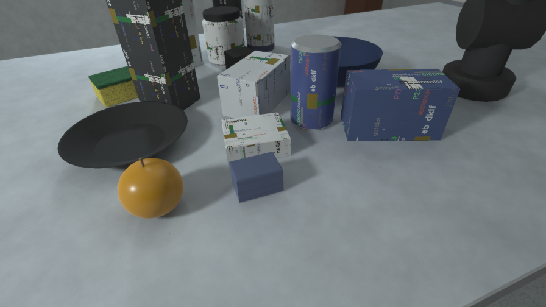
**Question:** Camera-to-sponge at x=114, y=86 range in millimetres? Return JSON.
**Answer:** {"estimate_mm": 505}

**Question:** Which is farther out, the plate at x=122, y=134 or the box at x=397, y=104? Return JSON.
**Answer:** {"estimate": "plate"}

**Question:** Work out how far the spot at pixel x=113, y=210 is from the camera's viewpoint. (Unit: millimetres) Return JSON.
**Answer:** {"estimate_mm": 324}

